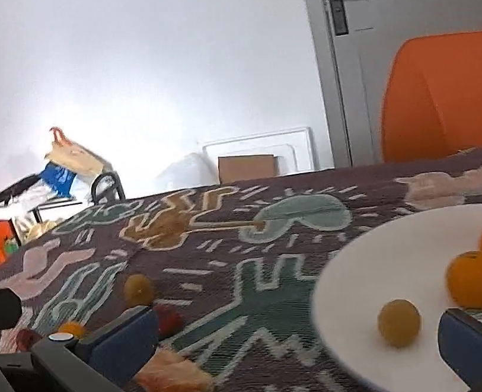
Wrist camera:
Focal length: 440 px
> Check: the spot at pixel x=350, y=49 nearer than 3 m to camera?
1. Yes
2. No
1
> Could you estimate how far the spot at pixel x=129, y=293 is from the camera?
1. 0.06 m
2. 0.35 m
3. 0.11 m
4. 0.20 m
2
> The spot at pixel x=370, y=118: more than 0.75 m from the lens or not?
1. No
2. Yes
2
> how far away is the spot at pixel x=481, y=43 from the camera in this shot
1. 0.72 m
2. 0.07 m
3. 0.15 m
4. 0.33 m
1
